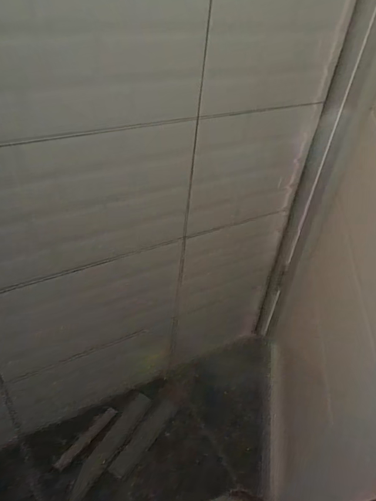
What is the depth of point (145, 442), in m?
0.871
